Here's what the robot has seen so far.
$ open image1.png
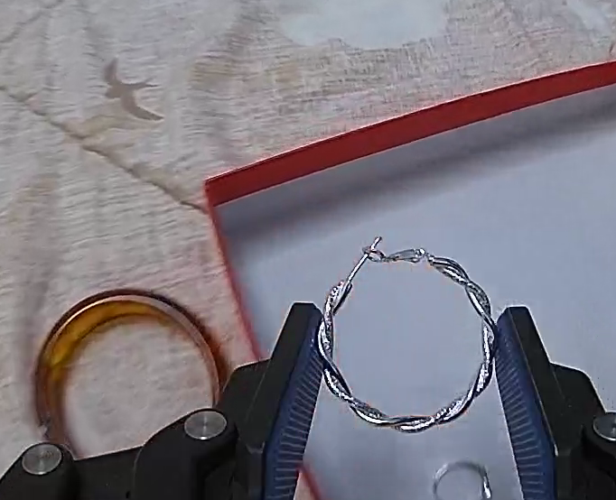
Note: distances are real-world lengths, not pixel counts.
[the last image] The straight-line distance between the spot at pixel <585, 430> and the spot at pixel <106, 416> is 0.164 m.
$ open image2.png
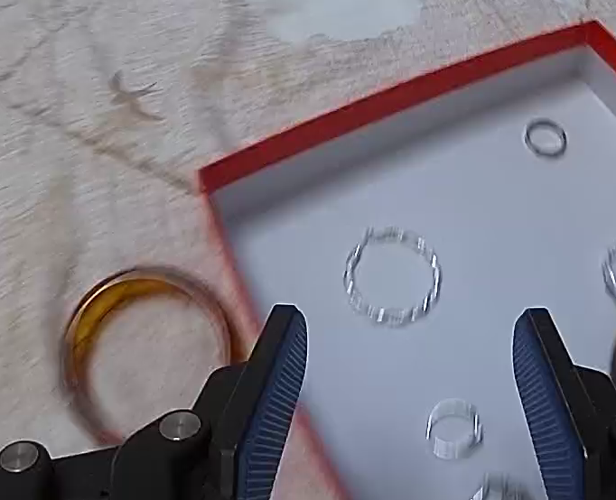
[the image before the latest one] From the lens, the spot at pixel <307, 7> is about 0.273 m away.
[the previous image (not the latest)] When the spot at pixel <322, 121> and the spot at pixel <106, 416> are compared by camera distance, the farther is the spot at pixel <322, 121>.
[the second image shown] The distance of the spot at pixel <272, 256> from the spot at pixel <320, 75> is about 0.102 m.
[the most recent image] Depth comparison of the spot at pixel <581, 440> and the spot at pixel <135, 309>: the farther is the spot at pixel <135, 309>.
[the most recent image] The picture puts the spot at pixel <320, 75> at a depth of 0.271 m.
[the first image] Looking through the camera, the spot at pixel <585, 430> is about 0.071 m away.
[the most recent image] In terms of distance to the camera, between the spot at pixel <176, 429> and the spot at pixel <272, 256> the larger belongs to the spot at pixel <272, 256>.
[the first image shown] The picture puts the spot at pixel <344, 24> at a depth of 0.267 m.
